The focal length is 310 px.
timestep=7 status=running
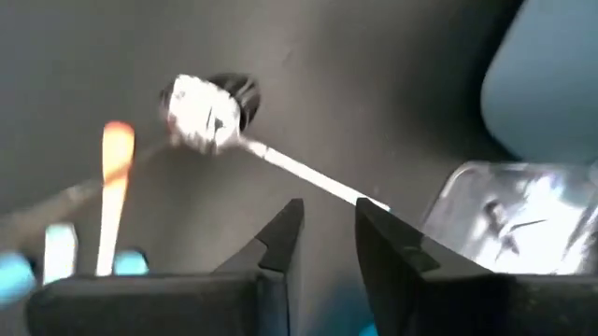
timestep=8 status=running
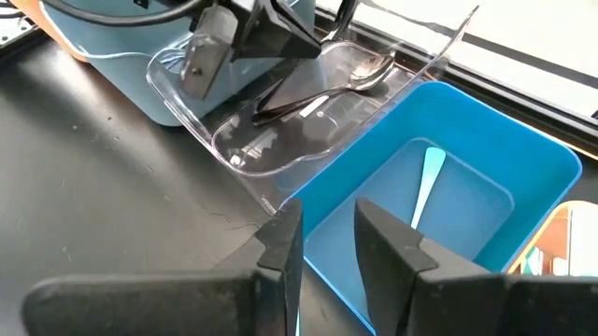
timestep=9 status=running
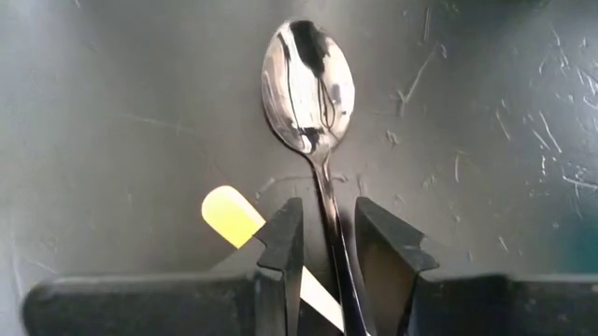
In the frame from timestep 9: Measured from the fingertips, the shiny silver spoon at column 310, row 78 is 0.061 m away.
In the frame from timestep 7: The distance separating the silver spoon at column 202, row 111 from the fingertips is 0.116 m.
